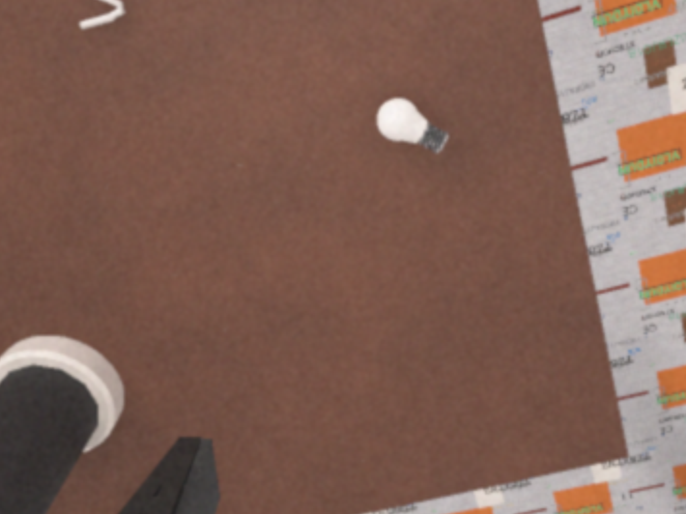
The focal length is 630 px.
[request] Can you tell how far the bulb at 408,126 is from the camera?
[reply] Maybe 344 millimeters.
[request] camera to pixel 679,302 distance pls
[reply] The camera is 1236 millimeters from pixel 679,302.
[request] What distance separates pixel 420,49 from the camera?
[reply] I'd estimate 345 millimeters.
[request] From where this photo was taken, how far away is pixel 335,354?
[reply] Pixel 335,354 sits about 442 millimeters away.
